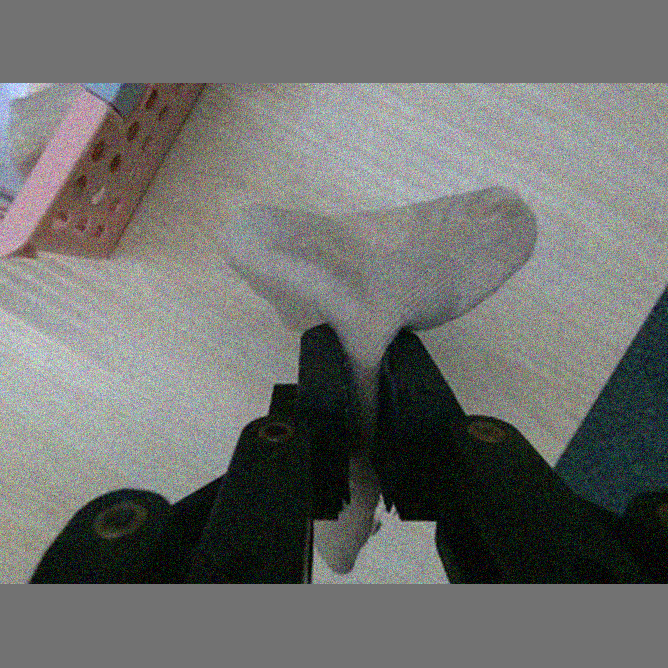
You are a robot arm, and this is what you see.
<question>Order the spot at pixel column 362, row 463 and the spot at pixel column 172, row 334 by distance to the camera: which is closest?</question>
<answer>the spot at pixel column 362, row 463</answer>
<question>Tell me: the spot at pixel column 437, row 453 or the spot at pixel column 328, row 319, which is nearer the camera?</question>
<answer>the spot at pixel column 437, row 453</answer>
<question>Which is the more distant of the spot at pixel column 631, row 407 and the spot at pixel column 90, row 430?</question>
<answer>the spot at pixel column 631, row 407</answer>
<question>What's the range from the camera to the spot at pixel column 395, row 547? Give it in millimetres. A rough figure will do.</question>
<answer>230 mm</answer>
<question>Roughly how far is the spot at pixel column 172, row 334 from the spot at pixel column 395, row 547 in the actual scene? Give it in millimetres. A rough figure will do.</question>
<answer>156 mm</answer>
